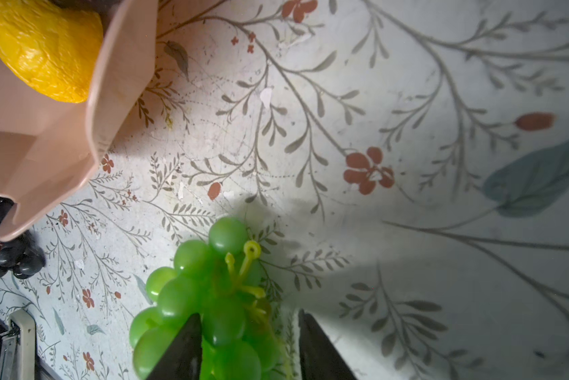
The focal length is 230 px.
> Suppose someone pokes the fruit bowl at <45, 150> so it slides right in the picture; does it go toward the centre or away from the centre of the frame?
toward the centre
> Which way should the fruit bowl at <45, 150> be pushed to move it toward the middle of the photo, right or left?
right
